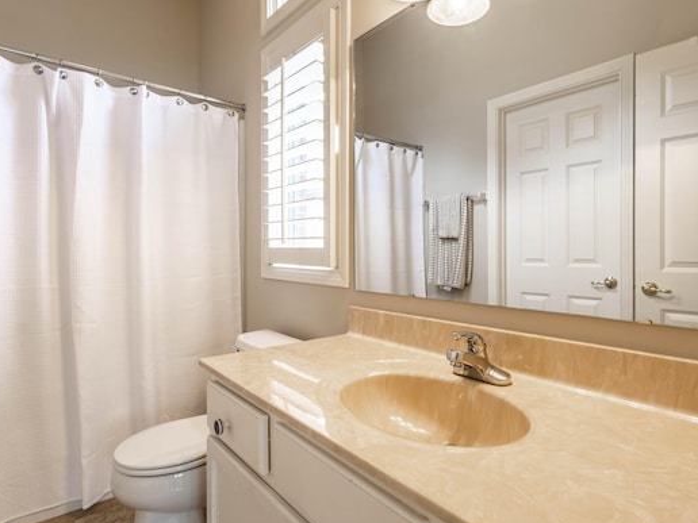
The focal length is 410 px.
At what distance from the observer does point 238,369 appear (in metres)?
1.08

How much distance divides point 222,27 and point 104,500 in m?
2.49

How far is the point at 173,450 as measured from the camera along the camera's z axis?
146cm

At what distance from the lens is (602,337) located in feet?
2.77

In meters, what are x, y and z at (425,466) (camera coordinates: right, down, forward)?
(0.11, 0.29, 0.57)

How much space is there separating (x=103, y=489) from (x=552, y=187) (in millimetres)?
2160

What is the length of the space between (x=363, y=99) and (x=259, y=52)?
904 millimetres

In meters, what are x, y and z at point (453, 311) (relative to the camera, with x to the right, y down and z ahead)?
(0.31, 0.14, 1.16)

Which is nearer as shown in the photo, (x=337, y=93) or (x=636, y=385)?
(x=636, y=385)

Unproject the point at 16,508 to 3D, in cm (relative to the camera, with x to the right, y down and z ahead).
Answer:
(-133, 100, 172)

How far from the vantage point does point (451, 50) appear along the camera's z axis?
114cm

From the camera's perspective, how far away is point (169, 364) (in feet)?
6.56

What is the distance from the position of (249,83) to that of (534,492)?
7.14 feet

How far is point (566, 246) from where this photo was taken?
2.94 feet

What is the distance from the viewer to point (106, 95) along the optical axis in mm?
1851

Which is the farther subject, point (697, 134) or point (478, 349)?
point (478, 349)

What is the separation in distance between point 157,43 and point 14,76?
106 centimetres

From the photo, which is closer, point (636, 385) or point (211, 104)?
point (636, 385)

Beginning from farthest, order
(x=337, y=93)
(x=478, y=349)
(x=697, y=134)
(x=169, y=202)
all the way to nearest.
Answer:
(x=169, y=202)
(x=337, y=93)
(x=478, y=349)
(x=697, y=134)

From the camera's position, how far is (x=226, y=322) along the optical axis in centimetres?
216

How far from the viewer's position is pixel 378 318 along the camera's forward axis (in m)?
1.36

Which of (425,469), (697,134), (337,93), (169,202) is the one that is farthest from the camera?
(169,202)

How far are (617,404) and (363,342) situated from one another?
0.75 meters
